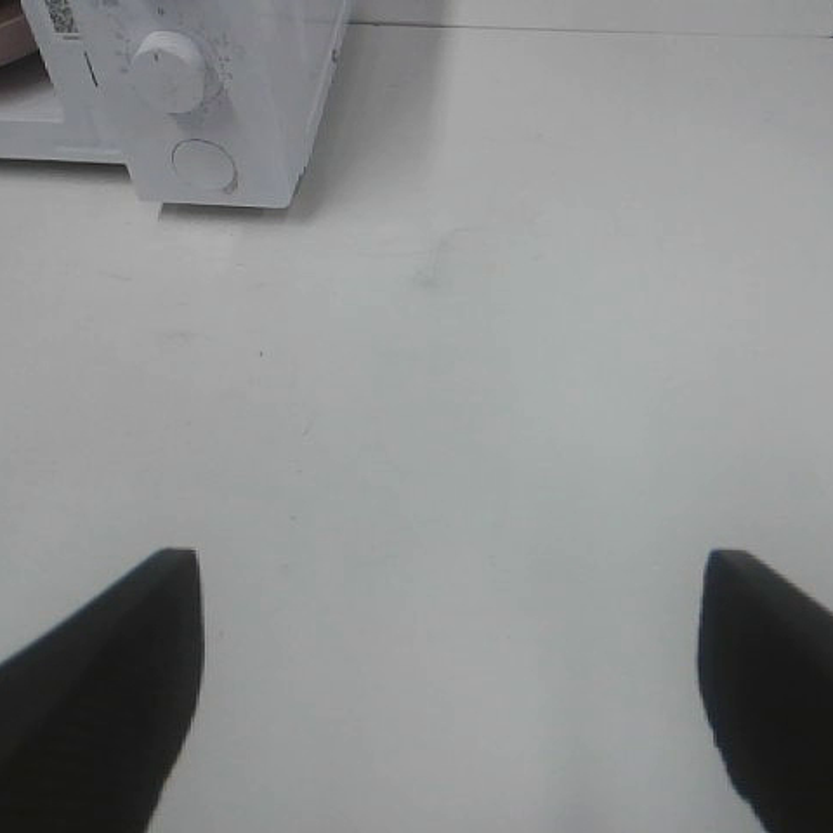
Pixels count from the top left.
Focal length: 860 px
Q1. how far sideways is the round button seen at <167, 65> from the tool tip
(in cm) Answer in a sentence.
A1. Lining my fingers up with the round button seen at <167, 65> takes a sideways move of 13 centimetres to the left.

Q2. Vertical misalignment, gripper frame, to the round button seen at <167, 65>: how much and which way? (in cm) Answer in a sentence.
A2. To line the gripper up with the round button seen at <167, 65> in its own frame, it must move 7 centimetres up.

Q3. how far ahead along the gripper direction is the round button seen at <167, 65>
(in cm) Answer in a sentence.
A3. The forward offset of the round button seen at <167, 65> from the gripper's fingertips along the gripper's axis is 36 centimetres.

